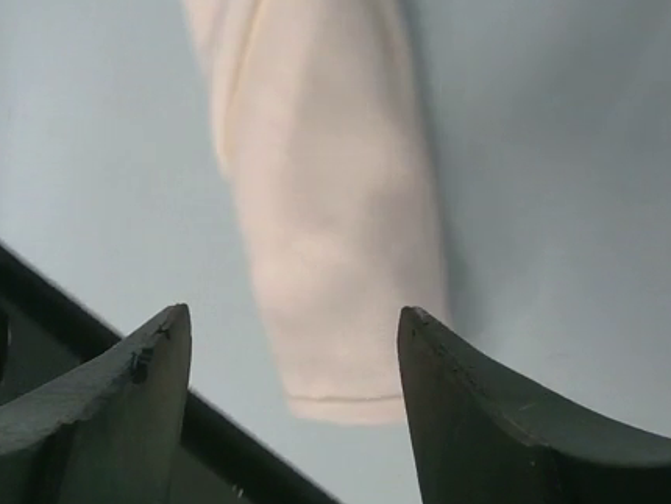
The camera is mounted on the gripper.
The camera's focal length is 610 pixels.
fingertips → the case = 4 in
